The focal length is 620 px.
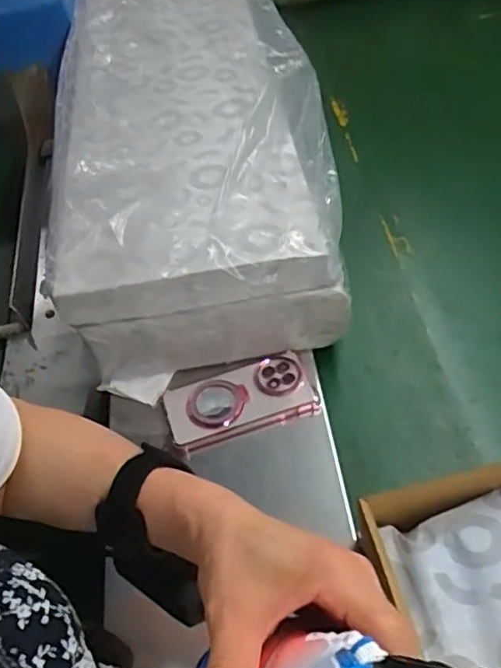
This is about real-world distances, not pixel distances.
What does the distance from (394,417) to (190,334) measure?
0.237m

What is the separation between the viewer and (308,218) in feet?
2.122

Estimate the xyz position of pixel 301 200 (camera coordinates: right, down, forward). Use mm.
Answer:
(55, -145, 672)

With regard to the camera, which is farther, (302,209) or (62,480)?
(302,209)

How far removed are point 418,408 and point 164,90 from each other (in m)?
0.554

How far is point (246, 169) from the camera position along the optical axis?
69.1cm

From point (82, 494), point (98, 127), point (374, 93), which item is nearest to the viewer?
point (82, 494)

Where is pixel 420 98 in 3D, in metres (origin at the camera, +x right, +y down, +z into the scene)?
(0.378, -0.524, 1.392)

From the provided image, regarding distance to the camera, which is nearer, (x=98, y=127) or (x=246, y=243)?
(x=246, y=243)

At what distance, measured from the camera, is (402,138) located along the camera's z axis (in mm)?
1282

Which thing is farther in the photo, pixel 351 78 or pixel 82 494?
pixel 351 78

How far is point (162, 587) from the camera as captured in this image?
1.182 feet

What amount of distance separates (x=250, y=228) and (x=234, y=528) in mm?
409

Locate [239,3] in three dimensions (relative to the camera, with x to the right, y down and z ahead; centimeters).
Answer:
(-1.7, -52.5, 99.0)

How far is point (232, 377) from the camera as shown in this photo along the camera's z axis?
0.670 metres

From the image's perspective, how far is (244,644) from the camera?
241 mm

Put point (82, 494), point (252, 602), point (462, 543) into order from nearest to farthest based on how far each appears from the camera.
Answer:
point (252, 602) → point (82, 494) → point (462, 543)

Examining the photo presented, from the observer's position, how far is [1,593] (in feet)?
0.867

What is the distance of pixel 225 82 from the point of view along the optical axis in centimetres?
85.6

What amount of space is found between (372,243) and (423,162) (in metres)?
0.501

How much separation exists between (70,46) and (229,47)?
24.3cm

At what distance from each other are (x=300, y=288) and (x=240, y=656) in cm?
44.3

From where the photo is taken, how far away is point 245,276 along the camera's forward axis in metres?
0.621
